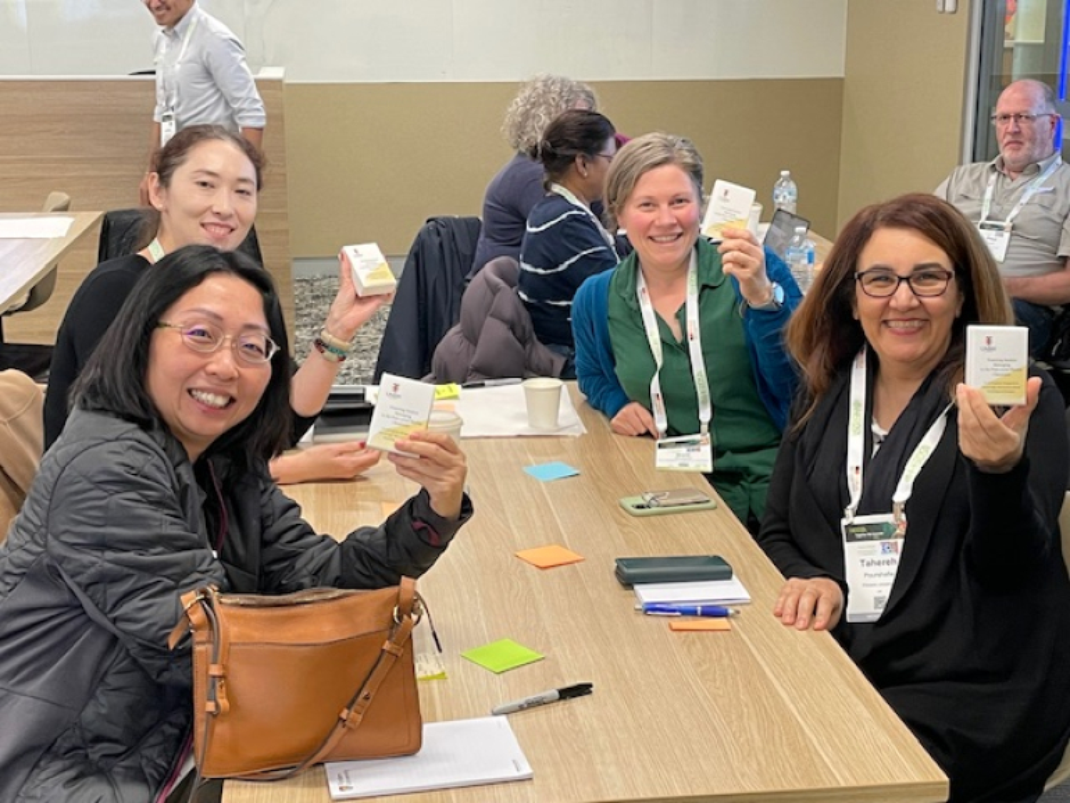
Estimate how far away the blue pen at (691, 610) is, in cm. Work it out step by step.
Edges: (638, 609), (733, 611)
True size across the line of sight ≈ 15.2 cm
Size in pixels = √((733 - 638)² + (611 - 609)²) = 95 px
Focal length ≈ 1380 px
Depth = focal length × true size / size in pixels = 1380 × 15.2 / 95 = 220.8 cm
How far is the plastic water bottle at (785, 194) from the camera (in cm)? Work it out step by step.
Edges: (787, 170), (784, 210)
True size across the line of sight ≈ 19.0 cm
Size in pixels = √((787 - 784)² + (210 - 170)²) = 40 px
Depth = focal length × true size / size in pixels = 1380 × 19.0 / 40 = 655.5 cm
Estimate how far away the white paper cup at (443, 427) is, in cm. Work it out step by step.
Edges: (429, 416), (461, 429)
True size across the line of sight ≈ 7.7 cm
Size in pixels = √((461 - 429)² + (429 - 416)²) = 35 px
Depth = focal length × true size / size in pixels = 1380 × 7.7 / 35 = 303.6 cm
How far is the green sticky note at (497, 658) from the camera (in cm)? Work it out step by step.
Edges: (462, 653), (544, 657)
True size across the line of sight ≈ 12.3 cm
Size in pixels = √((544 - 462)² + (657 - 653)²) = 82 px
Depth = focal length × true size / size in pixels = 1380 × 12.3 / 82 = 207.0 cm
